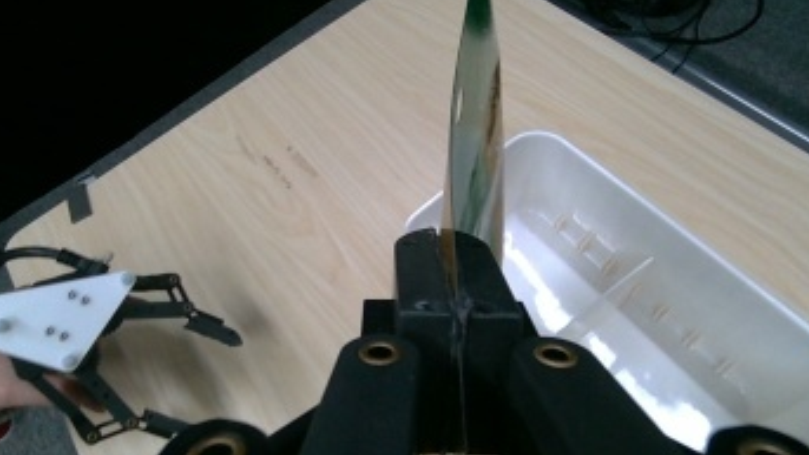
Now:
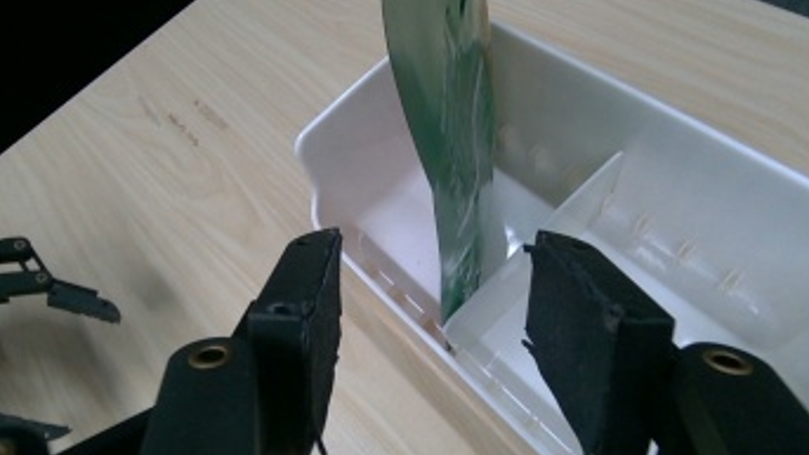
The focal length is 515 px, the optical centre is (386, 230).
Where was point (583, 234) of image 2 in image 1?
[612, 315]
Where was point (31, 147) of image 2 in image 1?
[138, 168]
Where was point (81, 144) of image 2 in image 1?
[184, 173]
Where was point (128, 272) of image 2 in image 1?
[229, 294]
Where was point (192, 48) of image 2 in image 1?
[285, 97]
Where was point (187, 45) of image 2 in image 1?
[281, 94]
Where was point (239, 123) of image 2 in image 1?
[328, 174]
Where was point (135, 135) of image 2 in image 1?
[234, 171]
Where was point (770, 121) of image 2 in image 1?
[769, 237]
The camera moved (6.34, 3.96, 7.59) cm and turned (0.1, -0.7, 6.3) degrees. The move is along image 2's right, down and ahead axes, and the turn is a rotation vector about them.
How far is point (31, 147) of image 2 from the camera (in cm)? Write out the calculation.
Same point in image 1: (138, 168)
Lens distortion: small
Corrected for the turn = (138, 168) rotated by (-0.1, 0.7, -6.3) degrees = (141, 196)
Shift in x = 141 - 31 = 110 px
Pixels from centre = 141 - 386 = -245 px
Depth = (focal length × move right - pixels from centre × move ahead) / shift = (515 × 6.34 - (-245) × 7.59) / 110 = (3265.1 - (-1859.55)) / 110 = 5124.65 / 110 = 46.6 cm
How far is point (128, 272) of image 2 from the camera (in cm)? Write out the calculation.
Same point in image 1: (229, 294)
Lens distortion: small
Corrected for the turn = (229, 294) rotated by (-0.1, 0.7, -6.3) degrees = (244, 311)
Shift in x = 244 - 128 = 116 px
Pixels from centre = 244 - 386 = -142 px
Depth = (focal length × move right - pixels from centre × move ahead) / shift = (515 × 6.34 - (-142) × 7.59) / 116 = (3265.1 - (-1077.78)) / 116 = 4342.88 / 116 = 37.4 cm
